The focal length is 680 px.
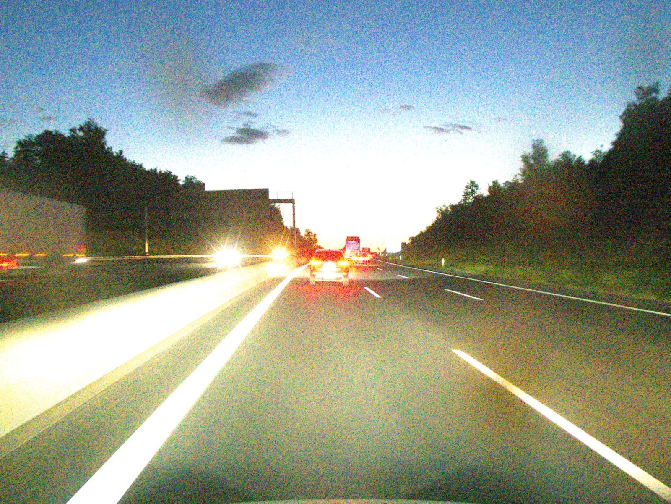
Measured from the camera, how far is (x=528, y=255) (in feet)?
177

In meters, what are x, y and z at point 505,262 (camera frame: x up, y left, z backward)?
(-0.79, -13.71, -54.98)

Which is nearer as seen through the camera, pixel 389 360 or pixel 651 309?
pixel 389 360

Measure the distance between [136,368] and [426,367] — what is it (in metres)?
3.85

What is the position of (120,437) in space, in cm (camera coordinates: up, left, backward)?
(-146, 178, -559)

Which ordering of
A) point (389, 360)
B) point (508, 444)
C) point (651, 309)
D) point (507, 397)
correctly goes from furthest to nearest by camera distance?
point (651, 309) > point (389, 360) > point (507, 397) > point (508, 444)

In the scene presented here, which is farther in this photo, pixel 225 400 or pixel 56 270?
pixel 56 270

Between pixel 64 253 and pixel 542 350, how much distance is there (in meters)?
33.4

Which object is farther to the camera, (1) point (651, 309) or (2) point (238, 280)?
(2) point (238, 280)

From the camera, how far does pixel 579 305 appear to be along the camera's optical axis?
21806mm

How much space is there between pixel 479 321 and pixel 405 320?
1764mm

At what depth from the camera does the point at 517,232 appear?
68406 mm

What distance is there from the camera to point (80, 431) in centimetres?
575

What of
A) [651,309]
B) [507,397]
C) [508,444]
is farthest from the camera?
[651,309]

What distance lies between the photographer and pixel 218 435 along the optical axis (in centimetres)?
569

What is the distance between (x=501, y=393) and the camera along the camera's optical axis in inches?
303

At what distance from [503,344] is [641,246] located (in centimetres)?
2769

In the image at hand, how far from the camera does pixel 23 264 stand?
33.4 m

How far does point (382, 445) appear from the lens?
5.54 m

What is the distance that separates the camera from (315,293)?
1000 inches

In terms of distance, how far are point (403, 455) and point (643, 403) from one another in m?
3.45

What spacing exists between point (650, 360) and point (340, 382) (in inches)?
202

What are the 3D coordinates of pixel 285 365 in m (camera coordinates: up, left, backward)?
(-1.48, 0.68, -9.26)
